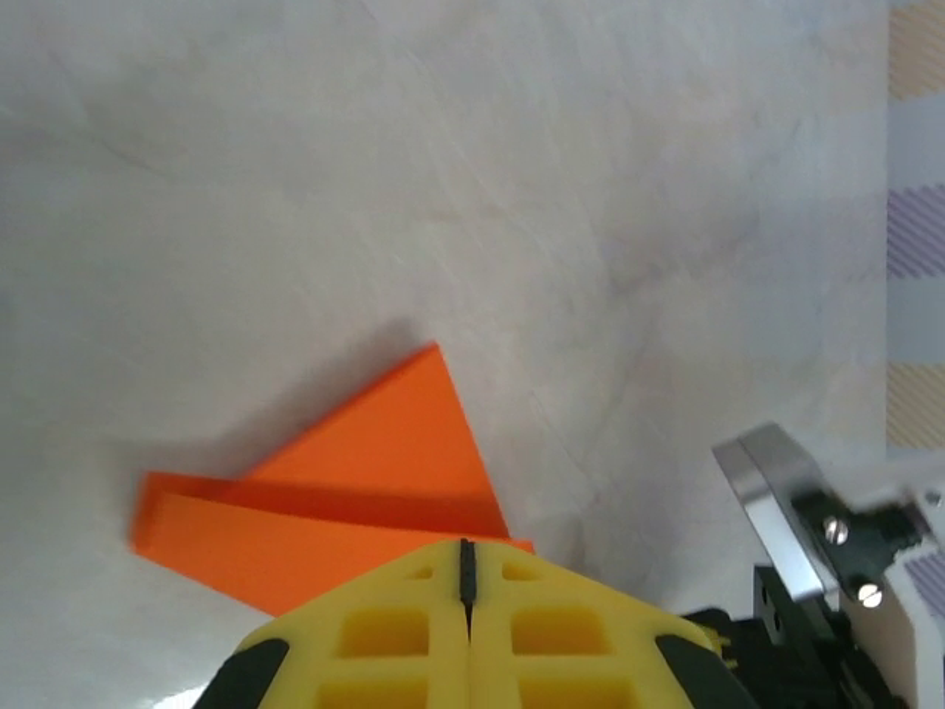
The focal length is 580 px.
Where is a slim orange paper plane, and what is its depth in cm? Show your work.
Position in the image: (386, 480)
Edges: (152, 560), (473, 441)
Apparent size = √((473 − 152)² + (560 − 441)²) = 342 px
Physical size ≈ 8.4 cm
Distance from the camera = focal length × physical size / apparent size = 580 × 8.4 / 342 = 14.2 cm
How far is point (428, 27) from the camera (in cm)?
16.0
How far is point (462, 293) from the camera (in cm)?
17.1
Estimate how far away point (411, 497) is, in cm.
15.3
